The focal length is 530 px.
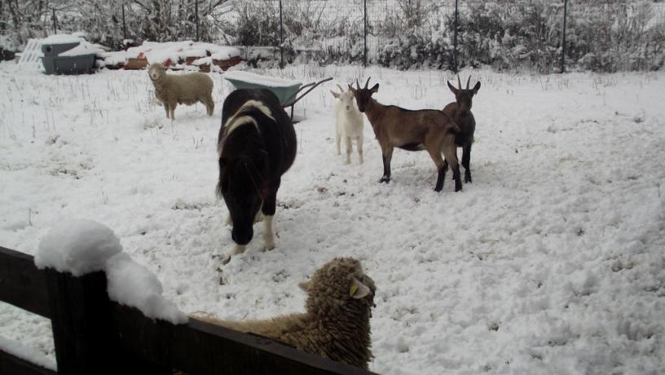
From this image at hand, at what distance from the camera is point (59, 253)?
1.58 meters

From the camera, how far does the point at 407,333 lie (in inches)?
163

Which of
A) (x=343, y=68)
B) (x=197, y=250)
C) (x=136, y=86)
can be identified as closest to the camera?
(x=197, y=250)

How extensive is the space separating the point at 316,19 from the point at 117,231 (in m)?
16.7

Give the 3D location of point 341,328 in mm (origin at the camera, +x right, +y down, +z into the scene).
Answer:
(48, 720, 2730)

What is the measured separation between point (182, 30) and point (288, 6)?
4.15 metres

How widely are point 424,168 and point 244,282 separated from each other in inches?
163

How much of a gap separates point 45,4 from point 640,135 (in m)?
21.6

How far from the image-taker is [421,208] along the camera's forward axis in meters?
6.74

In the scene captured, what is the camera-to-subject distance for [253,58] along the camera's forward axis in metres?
18.2

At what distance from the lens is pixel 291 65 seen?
1806 cm

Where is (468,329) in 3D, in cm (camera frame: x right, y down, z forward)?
(105, 110, 412)

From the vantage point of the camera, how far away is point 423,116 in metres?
7.31

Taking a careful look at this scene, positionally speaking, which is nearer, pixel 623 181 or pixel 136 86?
pixel 623 181

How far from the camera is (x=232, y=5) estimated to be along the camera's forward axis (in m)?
21.0

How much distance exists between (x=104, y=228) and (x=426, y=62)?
16571 millimetres

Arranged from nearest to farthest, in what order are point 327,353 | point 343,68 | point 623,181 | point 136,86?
point 327,353 < point 623,181 < point 136,86 < point 343,68

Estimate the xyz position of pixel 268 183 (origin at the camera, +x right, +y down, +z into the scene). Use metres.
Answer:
(-0.65, -0.04, 5.44)

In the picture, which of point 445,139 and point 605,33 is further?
point 605,33

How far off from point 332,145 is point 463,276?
506 cm

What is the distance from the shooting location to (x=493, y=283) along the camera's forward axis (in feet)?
15.8

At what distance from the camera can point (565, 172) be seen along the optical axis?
24.5ft

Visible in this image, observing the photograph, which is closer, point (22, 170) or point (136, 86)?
point (22, 170)
